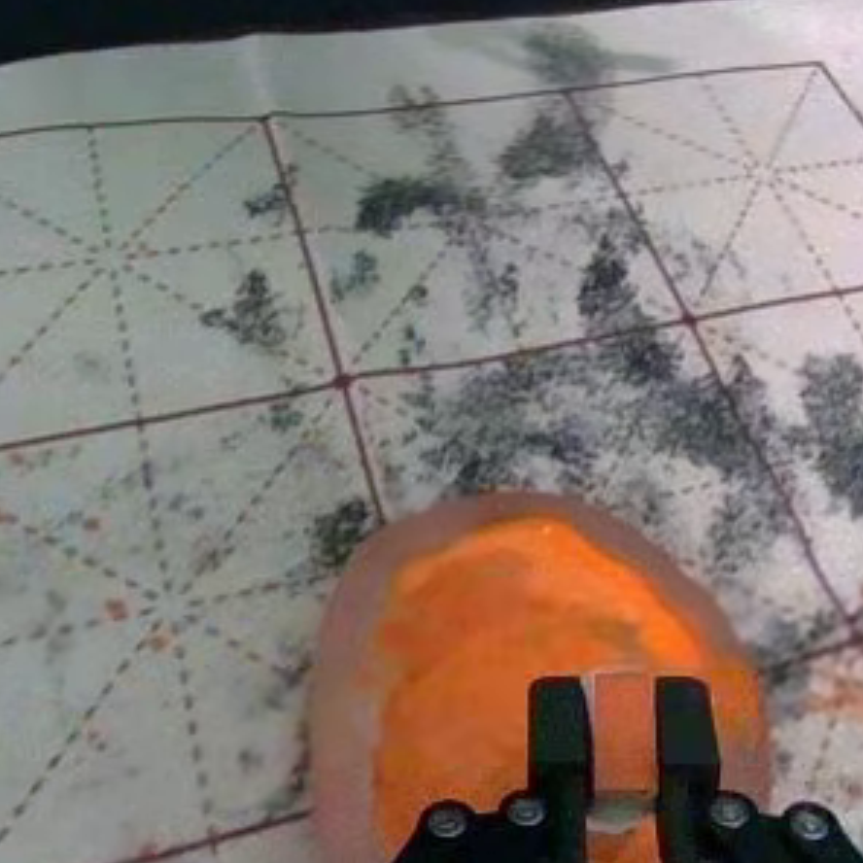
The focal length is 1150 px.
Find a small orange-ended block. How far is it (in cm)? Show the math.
Position in the image: (625, 692)
Edges: (623, 672), (623, 794)
Apparent size = 794 − 672 = 122 px
True size ≈ 1.6 cm
Depth = focal length × true size / apparent size = 1150 × 1.6 / 122 = 15.1 cm
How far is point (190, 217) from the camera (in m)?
0.313
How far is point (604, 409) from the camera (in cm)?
29.9
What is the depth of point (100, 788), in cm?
22.2
